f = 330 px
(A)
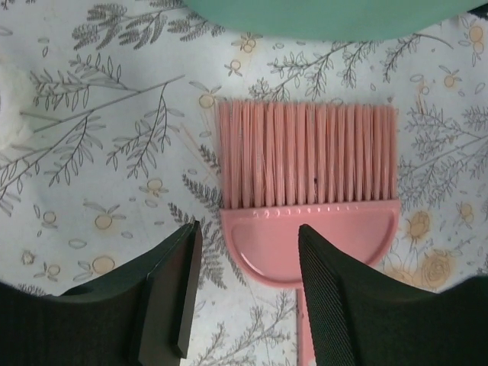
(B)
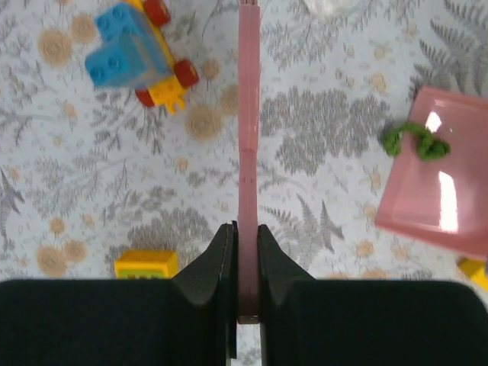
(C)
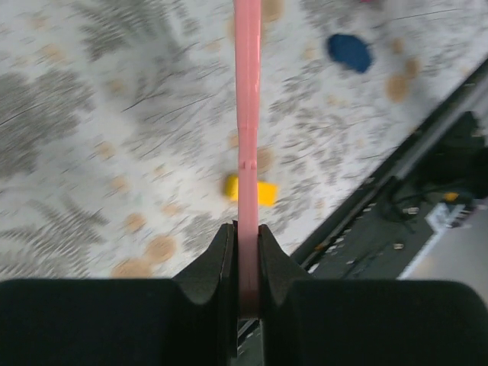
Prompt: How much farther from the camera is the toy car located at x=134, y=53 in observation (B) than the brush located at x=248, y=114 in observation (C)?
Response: 109 millimetres

